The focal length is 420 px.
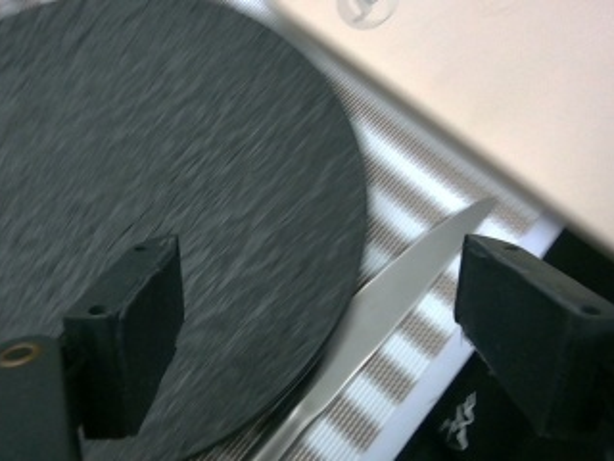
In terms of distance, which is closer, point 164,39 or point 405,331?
point 405,331

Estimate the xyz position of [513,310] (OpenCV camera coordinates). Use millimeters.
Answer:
(40, 16, 83)

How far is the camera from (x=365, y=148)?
0.654 feet

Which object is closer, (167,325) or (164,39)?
(167,325)

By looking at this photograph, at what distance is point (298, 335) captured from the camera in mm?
149

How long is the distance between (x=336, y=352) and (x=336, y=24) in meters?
0.167

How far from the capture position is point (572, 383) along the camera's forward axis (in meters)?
0.071

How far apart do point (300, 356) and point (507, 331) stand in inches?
3.06

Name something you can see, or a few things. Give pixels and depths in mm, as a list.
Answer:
- plate [98,183]: 177 mm
- silver knife blade [401,289]: 178 mm

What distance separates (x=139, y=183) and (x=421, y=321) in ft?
0.437

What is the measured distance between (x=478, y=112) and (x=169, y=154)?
14.9 centimetres

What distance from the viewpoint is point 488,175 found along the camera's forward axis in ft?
0.649

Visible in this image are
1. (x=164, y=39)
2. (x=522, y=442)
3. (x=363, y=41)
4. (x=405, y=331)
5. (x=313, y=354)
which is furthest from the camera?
(x=522, y=442)

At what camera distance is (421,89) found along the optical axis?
21.0 cm

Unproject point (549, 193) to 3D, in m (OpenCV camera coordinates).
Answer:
(0.111, -0.017, 0.196)

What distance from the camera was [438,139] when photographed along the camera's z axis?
0.202 metres

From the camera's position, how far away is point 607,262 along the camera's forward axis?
19.1 centimetres

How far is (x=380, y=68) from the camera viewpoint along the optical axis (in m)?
0.212
